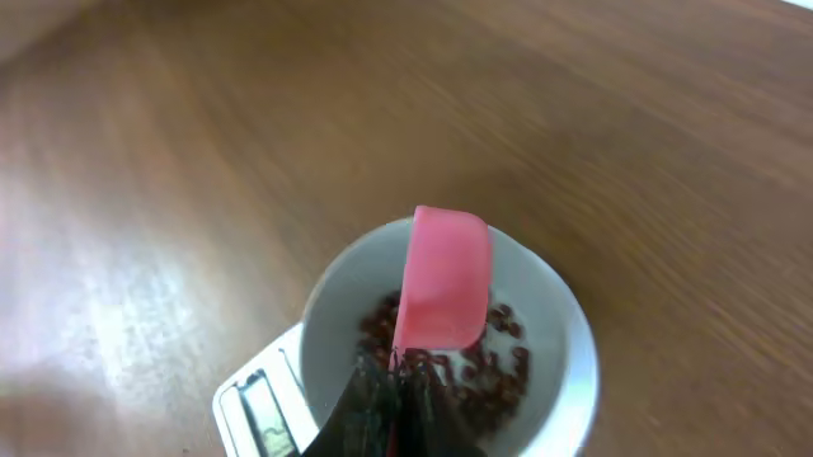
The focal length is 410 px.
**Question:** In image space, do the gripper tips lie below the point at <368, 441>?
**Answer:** no

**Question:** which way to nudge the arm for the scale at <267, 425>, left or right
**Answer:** left

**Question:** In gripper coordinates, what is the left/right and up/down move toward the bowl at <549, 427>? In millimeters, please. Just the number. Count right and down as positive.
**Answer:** (54, 59)

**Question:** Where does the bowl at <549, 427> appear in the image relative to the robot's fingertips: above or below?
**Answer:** below

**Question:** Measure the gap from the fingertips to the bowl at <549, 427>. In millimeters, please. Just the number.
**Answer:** 88

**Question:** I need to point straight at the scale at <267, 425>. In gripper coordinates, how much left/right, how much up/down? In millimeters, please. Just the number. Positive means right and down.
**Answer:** (-83, 142)

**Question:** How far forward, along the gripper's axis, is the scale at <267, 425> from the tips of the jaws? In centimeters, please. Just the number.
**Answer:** 10.4

